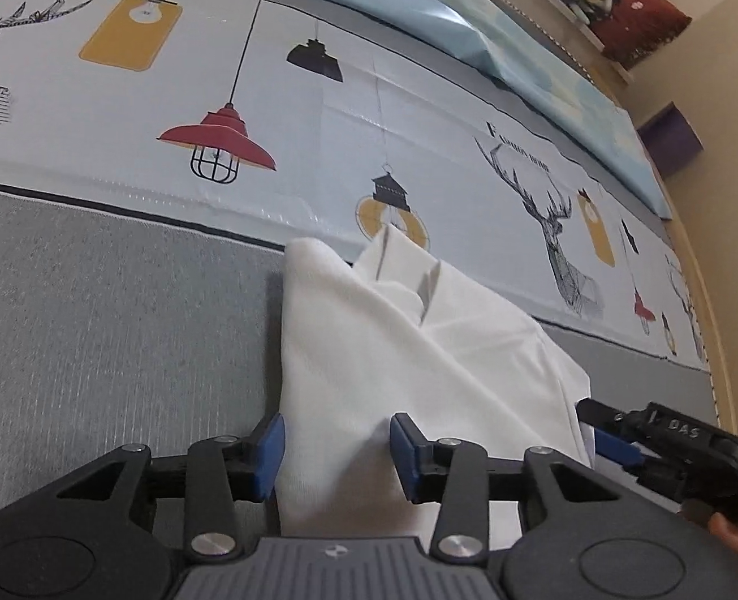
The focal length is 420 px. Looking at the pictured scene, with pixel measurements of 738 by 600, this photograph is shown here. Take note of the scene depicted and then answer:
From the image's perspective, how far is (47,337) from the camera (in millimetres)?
148

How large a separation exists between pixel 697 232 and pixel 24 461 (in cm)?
159.8

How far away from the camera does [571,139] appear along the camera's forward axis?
664 millimetres

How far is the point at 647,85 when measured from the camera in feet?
3.67

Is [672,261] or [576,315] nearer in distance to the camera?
[576,315]

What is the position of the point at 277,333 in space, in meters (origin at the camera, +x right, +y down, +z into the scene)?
(-0.047, 0.017, 0.215)

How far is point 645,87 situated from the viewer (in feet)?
3.70

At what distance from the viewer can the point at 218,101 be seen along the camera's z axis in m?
0.26

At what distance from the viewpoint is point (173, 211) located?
0.21 metres

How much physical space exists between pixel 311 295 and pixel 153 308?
3.10 inches

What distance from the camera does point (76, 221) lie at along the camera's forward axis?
0.17 metres

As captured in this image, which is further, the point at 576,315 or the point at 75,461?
the point at 576,315

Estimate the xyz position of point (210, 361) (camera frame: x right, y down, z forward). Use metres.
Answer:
(-0.075, 0.029, 0.189)

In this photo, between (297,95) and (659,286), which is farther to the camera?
(659,286)

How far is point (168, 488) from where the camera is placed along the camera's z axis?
0.274 feet

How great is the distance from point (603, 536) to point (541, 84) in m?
0.83

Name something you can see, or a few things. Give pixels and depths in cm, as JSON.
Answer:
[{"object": "white garment", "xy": [397, 350], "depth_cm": 18.2}]

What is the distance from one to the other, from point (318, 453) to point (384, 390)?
0.04 m
